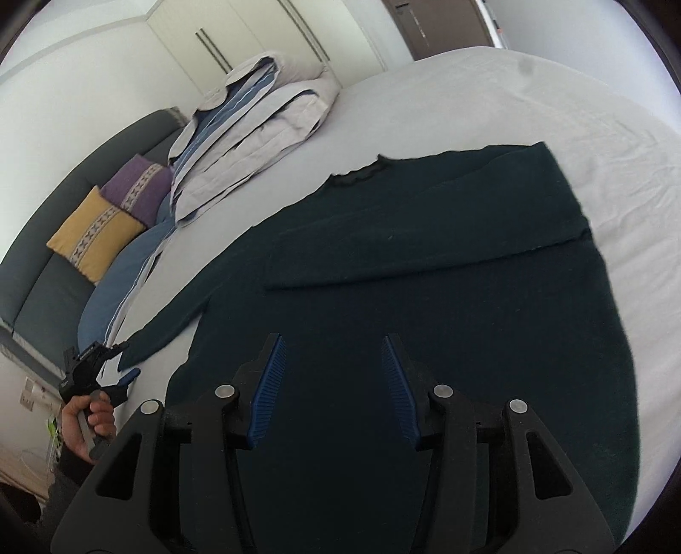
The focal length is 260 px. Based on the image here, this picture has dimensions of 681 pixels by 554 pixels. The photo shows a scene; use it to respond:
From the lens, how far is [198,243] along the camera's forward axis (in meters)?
0.622

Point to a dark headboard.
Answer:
[38,272]

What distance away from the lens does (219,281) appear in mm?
401

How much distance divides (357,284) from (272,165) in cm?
57.8

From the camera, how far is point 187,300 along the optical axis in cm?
42.6

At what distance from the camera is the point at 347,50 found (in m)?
1.462

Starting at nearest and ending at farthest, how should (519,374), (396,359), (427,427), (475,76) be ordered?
(427,427), (396,359), (519,374), (475,76)

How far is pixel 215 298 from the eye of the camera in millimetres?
378

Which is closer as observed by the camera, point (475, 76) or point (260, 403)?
point (260, 403)

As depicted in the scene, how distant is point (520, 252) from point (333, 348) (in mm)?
184

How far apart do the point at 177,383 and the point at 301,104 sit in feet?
2.287

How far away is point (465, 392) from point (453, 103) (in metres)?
0.547

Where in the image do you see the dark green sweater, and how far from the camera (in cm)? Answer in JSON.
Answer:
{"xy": [425, 307], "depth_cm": 20.7}

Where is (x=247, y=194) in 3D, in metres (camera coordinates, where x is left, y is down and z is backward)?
(0.239, -0.218, -0.644)

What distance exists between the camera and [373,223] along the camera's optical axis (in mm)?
305

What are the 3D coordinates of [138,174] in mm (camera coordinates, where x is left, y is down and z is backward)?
(1069, -543, -1031)

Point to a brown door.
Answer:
(442, 21)

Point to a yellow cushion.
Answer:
[93,230]

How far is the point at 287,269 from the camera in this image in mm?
328

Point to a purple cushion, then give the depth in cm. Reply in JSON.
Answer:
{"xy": [136, 187], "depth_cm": 100.8}

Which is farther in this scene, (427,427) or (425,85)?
(425,85)

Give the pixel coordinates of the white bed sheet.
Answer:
[553, 106]

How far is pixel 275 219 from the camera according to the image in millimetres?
434
